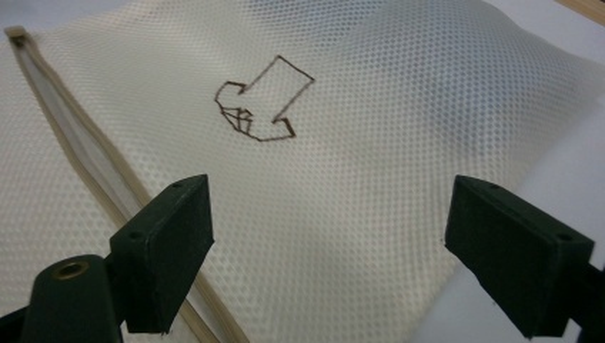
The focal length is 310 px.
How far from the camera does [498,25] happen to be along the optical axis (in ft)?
0.684

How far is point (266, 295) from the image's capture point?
143 millimetres

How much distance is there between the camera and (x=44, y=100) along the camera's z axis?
0.603 feet

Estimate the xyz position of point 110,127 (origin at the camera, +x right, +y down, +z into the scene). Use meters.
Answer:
(-0.110, -0.025, 0.177)

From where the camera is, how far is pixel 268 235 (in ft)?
0.516

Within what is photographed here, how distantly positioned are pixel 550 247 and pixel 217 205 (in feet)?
0.448

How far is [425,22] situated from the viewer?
202mm

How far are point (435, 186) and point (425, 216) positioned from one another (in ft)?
0.064

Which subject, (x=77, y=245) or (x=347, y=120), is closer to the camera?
(x=77, y=245)

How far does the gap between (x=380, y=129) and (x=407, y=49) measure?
0.189 feet

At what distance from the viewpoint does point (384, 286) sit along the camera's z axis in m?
0.152

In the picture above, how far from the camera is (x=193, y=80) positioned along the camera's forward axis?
0.671 ft

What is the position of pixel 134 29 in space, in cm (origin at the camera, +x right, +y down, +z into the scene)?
(-12.2, -10.3, 22.4)

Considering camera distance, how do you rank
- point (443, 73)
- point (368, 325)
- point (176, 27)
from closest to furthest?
point (368, 325)
point (443, 73)
point (176, 27)

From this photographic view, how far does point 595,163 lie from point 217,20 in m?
0.282

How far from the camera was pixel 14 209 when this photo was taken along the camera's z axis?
15.3 centimetres

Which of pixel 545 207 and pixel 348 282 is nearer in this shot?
pixel 348 282
